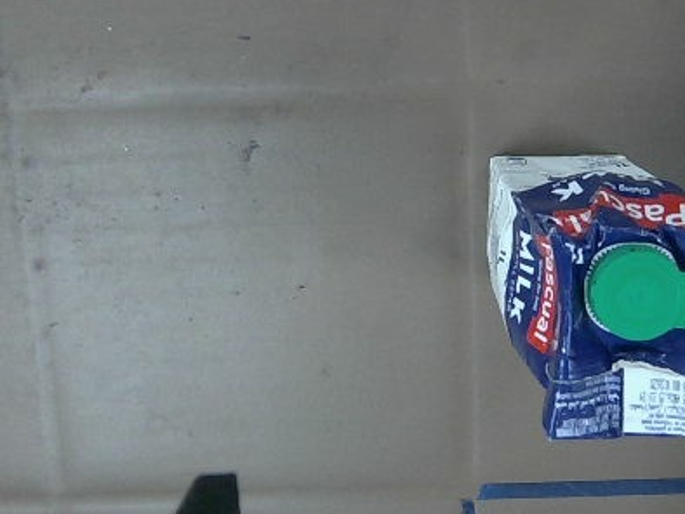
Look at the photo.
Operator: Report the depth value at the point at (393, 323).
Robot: 47.0 centimeters
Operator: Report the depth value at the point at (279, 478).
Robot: 50.1 centimeters
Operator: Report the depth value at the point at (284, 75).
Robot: 44.2 centimeters
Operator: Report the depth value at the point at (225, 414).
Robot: 49.4 centimeters
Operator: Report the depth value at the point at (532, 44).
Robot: 42.3 centimeters
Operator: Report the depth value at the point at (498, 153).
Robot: 43.9 centimeters
